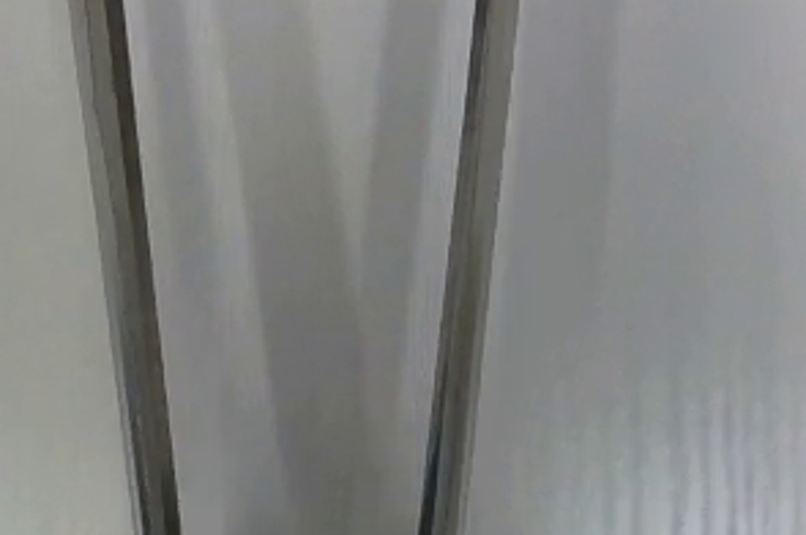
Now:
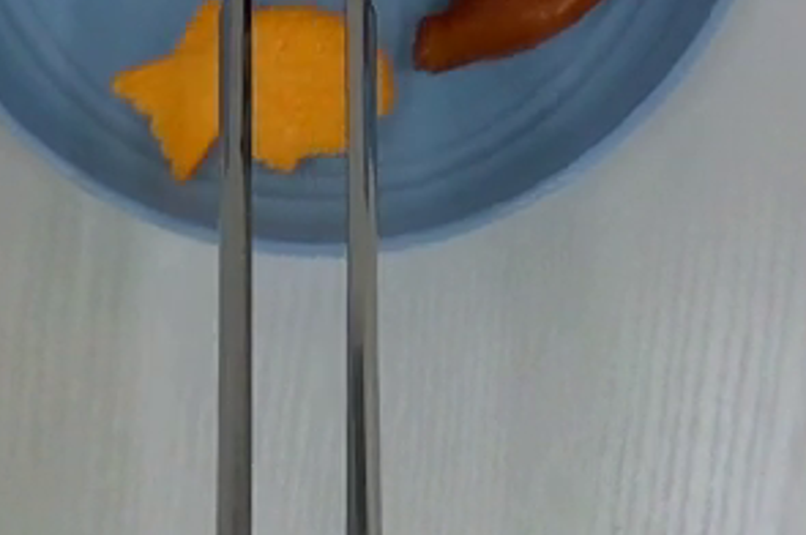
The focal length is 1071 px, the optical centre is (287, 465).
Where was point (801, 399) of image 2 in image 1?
out of view
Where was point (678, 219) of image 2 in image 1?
out of view
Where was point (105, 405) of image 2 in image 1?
out of view
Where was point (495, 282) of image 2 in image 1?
out of view
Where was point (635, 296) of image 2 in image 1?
out of view
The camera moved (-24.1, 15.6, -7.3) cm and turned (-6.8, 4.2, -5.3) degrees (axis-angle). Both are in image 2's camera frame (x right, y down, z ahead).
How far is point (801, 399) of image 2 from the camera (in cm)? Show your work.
Match in image 1: out of view, so can't triangulate
Depth by eye ~ 26.8 cm
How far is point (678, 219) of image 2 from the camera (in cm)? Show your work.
Match in image 1: out of view, so can't triangulate
Depth by eye ~ 26.2 cm
